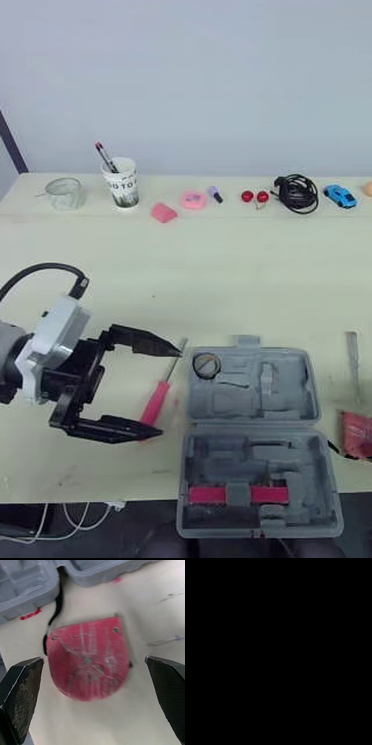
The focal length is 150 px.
What's the depth to the tape measure at (88, 660)?
roughly 107 millimeters

If I'm looking through this camera, how far away is the spot at (181, 646)?
roughly 124 millimeters

Give the 3D distance separating the tape measure at (88, 660) and the spot at (50, 678).
roughly 32 millimeters

More than 200 millimeters between the camera and the spot at (89, 589)? Write 1 for yes and 0 for no.
0

